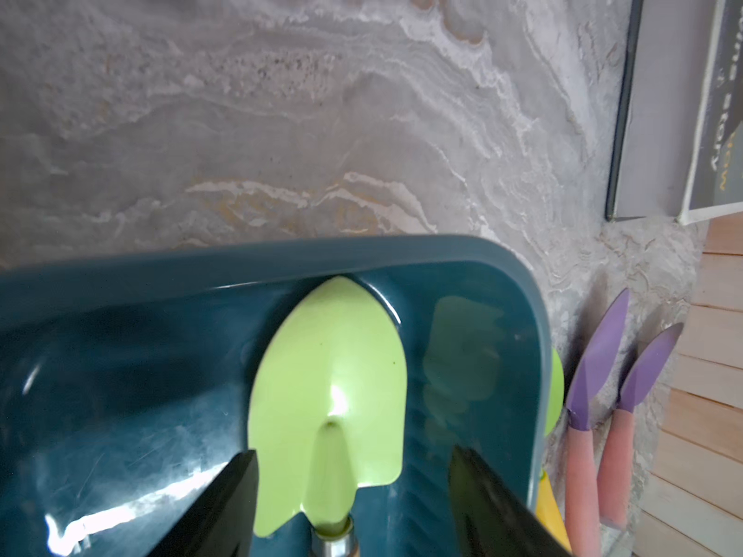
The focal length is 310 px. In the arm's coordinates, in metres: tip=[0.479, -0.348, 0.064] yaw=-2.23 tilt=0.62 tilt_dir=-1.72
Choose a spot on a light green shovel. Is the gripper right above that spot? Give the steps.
Light green shovel: pixel (326, 418)
Where the gripper would land: (306, 404)
Offset right in the picture ≈ 0.009 m
Offset up in the picture ≈ -0.010 m
Picture right, in the arm's axes = (cos(yaw), sin(yaw)) = (cos(-2.23), sin(-2.23)) = (-0.612, -0.790)
Picture up, in the arm's axes = (-sin(yaw), cos(yaw)) = (0.790, -0.612)
Move = offset right × picture right + offset up × picture up = 0.009 × (-0.612, -0.790) + (-0.010) × (0.790, -0.612) = (-0.013, -0.001) m
New position = tip + move = (0.479, -0.348) + (-0.013, -0.001) = (0.466, -0.349) m
Distance to move = √((-0.013)² + (-0.001)²) = 0.013 m
Lined up (within 0.02 m)? 0.013 < 0.02, so yes
